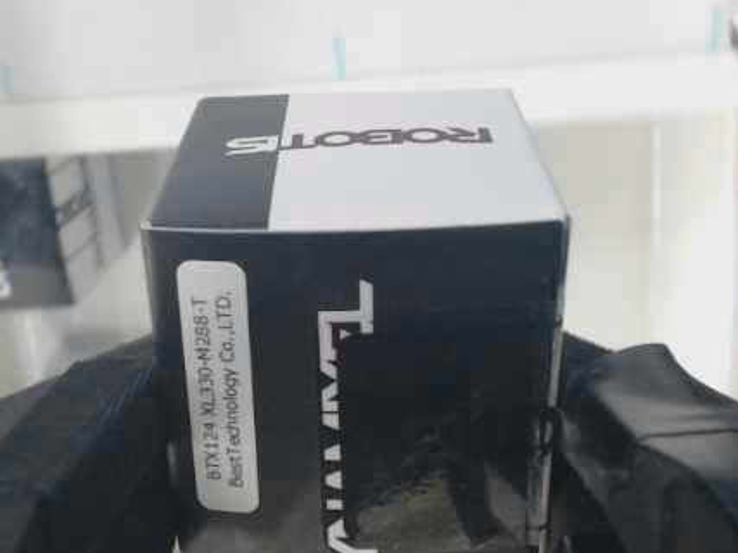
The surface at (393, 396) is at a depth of 127 mm.
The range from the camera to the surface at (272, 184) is 131 mm.
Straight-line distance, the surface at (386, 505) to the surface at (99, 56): 213 mm.
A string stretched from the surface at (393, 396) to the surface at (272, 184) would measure 28 mm.
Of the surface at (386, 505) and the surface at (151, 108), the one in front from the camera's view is the surface at (386, 505).
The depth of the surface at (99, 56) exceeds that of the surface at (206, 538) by 174 mm.
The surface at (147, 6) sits 305 mm from the camera.
